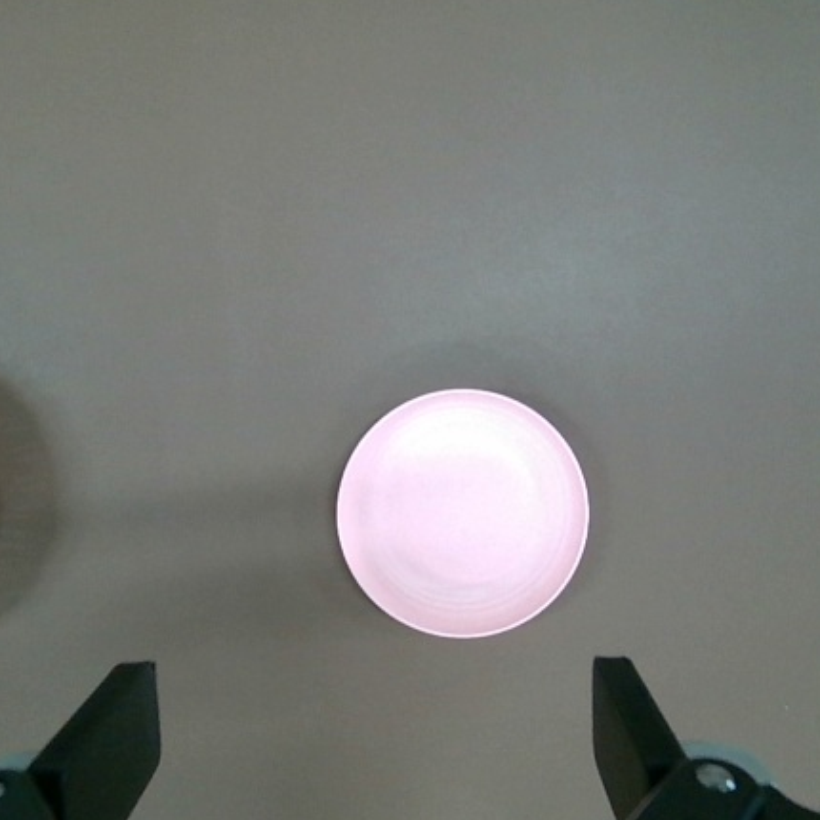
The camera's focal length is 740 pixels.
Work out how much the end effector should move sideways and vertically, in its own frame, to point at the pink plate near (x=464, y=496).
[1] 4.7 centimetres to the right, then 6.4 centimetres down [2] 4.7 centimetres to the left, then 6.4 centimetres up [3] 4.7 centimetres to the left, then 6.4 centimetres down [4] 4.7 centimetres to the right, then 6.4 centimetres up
1
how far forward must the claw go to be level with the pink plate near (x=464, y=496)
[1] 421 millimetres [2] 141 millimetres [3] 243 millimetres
1
